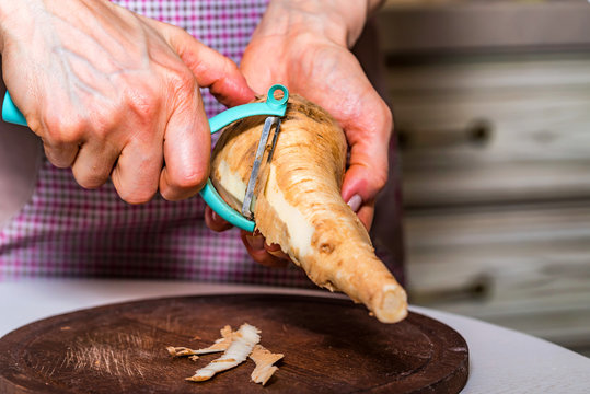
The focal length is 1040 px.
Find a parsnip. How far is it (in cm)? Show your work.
Position in the image: (308, 205)
Endpoints: (246, 119), (393, 321)
Size in pixels = √((393 − 246)² + (321 − 119)²) = 250 px
True size ≈ 11.3 cm
Depth = focal length × true size / size in pixels = 1040 × 11.3 / 250 = 47.0 cm
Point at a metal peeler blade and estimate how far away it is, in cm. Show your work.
Position in the image: (258, 161)
Endpoints: (244, 216), (274, 116)
Size in pixels = √((274 − 244)² + (216 − 116)²) = 104 px
True size ≈ 4.9 cm
Depth = focal length × true size / size in pixels = 1040 × 4.9 / 104 = 49.0 cm
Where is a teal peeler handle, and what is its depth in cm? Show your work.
Position in the image: (224, 122)
Endpoints: (219, 215), (273, 85)
Size in pixels = √((273 − 219)² + (215 − 85)²) = 141 px
True size ≈ 6.6 cm
Depth = focal length × true size / size in pixels = 1040 × 6.6 / 141 = 48.7 cm
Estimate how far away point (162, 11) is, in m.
0.694
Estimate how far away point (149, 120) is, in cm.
47.9
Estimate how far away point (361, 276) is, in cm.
42.3
